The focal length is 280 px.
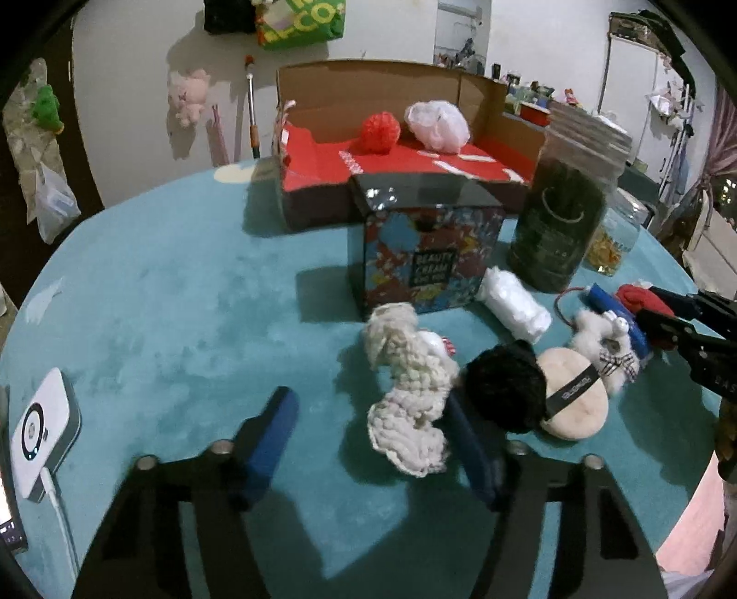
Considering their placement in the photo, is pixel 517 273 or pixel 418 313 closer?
pixel 418 313

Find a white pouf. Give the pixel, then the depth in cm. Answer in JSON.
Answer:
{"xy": [438, 125], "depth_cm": 31.1}

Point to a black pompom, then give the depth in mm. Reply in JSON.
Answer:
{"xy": [505, 387], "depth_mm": 94}

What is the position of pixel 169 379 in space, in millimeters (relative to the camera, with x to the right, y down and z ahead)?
(-105, 31, 119)

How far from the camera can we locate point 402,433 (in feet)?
0.300

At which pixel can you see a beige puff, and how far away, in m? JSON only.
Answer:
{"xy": [576, 406], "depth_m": 0.105}

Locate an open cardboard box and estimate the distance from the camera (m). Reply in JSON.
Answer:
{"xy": [369, 88], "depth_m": 0.310}

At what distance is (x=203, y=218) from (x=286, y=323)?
6.77 inches

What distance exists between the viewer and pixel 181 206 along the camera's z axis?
0.251 m

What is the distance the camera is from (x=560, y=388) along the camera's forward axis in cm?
11.3

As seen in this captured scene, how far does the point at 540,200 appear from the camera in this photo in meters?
0.140

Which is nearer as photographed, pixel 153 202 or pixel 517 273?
pixel 517 273

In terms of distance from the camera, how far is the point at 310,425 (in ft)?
0.366

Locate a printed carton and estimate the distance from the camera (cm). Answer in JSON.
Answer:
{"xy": [429, 258], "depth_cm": 12.4}

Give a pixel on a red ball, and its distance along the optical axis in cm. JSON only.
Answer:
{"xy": [380, 132], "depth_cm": 29.5}

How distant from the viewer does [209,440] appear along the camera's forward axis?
102mm

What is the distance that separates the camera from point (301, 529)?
8.3 centimetres

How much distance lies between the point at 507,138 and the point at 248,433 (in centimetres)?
50.5

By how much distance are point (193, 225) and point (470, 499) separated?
11.49 inches

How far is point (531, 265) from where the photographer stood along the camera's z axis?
0.167 meters

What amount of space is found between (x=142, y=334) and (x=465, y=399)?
185mm

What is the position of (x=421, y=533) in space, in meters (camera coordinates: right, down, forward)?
(0.020, 0.081, 0.083)

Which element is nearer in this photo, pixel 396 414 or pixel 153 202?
pixel 396 414
